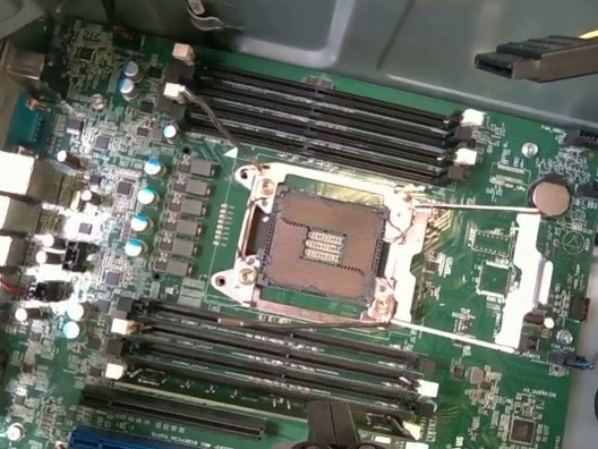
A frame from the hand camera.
Please estimate how far the surface at 40,315 lies from the processor socket at 319,239. Give it in cm. Answer in JSON.
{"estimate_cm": 14.7}
What's the distance from my viewpoint to the surface at 267,206, in cm? Answer in JSON.
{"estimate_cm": 23.2}
how far away is the processor socket at 319,239 from the camera in this shot
Give it in cm. Answer in JSON.
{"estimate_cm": 23.2}
